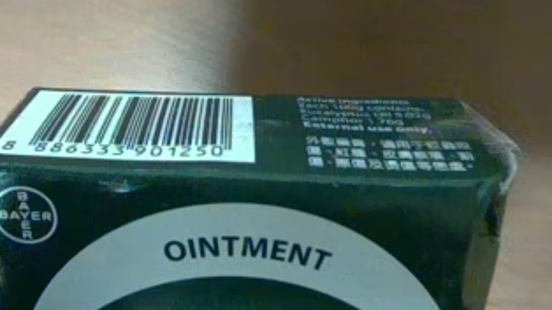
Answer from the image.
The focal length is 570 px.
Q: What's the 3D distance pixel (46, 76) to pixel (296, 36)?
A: 6.5 cm
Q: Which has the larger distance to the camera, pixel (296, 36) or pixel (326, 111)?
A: Pixel (296, 36)
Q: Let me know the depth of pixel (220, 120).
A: 7.3 cm
